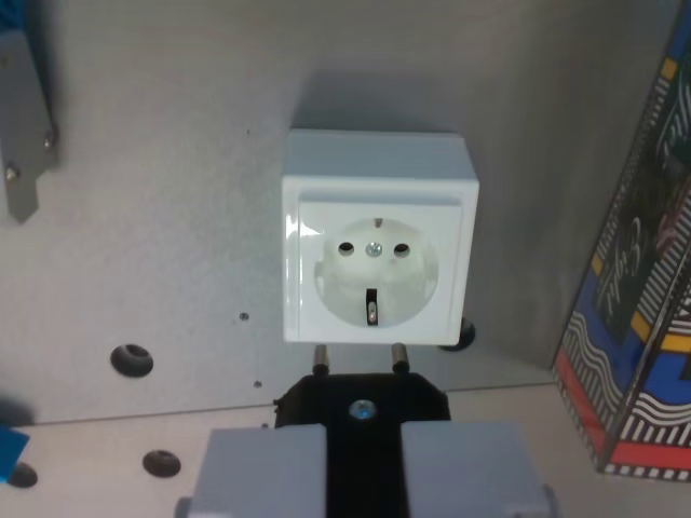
the surface at (59, 139) observed depth:
24 cm
measured depth of the surface at (320, 33):
22 cm
extra depth of the surface at (559, 448) over the surface at (116, 258):
5 cm
the surface at (379, 113) depth estimate:
23 cm
camera depth of the surface at (119, 208):
25 cm
